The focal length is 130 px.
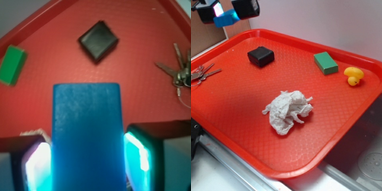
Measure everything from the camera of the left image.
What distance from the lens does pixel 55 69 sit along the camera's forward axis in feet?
0.683

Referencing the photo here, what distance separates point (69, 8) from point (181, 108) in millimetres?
242

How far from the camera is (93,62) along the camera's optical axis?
0.682ft

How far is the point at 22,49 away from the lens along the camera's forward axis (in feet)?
0.681

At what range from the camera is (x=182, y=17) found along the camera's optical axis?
0.201 m

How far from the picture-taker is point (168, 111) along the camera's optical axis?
8.22 inches

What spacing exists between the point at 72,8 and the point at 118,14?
76 mm

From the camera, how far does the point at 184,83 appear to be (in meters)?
0.205

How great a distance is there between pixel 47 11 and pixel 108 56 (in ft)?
0.394

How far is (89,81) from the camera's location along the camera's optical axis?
20.8 centimetres

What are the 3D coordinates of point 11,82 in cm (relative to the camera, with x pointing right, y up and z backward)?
(-13.3, 2.0, -19.8)

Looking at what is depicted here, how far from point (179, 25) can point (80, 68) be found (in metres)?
0.176

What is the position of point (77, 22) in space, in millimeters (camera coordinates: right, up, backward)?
(-28, 119, -208)

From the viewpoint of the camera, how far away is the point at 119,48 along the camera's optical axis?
209 millimetres

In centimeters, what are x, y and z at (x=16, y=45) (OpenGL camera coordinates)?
(-13.1, 8.5, -20.6)

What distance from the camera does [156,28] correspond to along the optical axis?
0.209 metres

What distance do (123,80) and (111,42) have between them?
2.34 inches

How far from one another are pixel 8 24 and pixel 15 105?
0.128m
